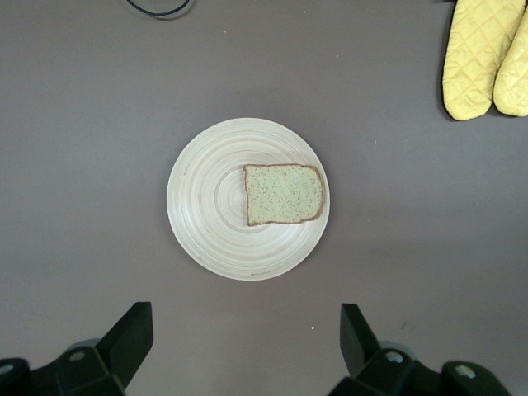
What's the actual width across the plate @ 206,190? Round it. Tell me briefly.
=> From the image, the width of the plate @ 206,190 is estimated at 30 centimeters.
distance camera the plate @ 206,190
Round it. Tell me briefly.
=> The plate @ 206,190 appears at a camera distance of 61 centimeters.
